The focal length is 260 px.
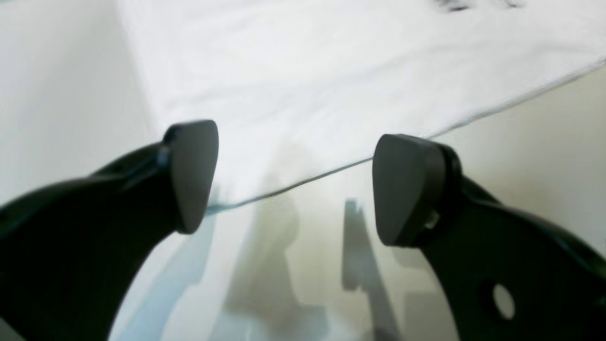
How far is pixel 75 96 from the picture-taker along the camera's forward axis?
0.179 meters

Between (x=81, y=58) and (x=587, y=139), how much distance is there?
1.219 ft

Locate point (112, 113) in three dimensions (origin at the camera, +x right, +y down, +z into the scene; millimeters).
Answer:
(-134, -41, 175)

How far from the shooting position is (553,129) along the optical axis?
179 millimetres

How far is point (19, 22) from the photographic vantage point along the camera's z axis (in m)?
0.196

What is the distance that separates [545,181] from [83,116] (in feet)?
1.026

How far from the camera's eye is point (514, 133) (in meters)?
0.177

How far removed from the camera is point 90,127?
6.72 inches

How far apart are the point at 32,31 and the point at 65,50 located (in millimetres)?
36

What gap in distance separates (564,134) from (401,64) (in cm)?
12.4

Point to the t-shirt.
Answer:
(331,80)

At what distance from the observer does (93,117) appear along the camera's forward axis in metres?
0.173

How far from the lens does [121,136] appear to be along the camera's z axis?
0.170 meters

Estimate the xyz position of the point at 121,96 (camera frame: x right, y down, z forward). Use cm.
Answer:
(-13.2, -5.4, 18.0)

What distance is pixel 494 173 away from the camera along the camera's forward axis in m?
0.168
